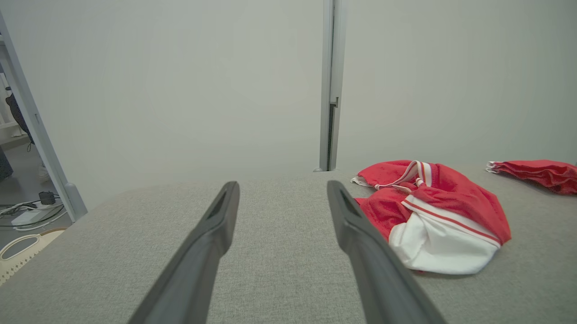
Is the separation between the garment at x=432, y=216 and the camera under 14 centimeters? nope
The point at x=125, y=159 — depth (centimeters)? That's 78.4 centimeters.
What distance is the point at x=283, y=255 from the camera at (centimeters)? Depth: 27.2 centimeters.
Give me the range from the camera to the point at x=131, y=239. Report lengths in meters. Close to 0.314 meters.
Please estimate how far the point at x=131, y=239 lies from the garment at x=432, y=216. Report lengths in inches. Roughly 16.0 inches in a straight line.
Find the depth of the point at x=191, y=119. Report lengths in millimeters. About 744 millimeters from the camera.
